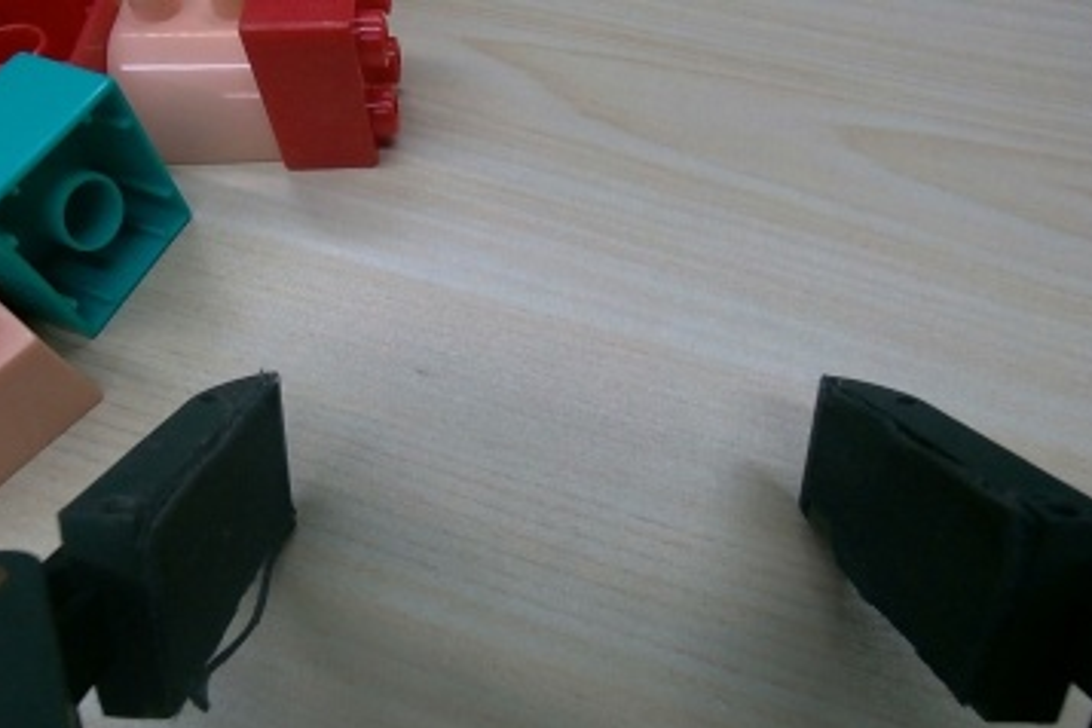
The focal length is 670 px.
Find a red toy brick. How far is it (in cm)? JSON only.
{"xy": [319, 44], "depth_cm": 11.3}
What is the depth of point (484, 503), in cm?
10.4
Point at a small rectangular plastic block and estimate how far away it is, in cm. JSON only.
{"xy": [32, 182], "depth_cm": 10.1}
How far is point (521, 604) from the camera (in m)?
0.097
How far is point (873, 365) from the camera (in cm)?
11.5
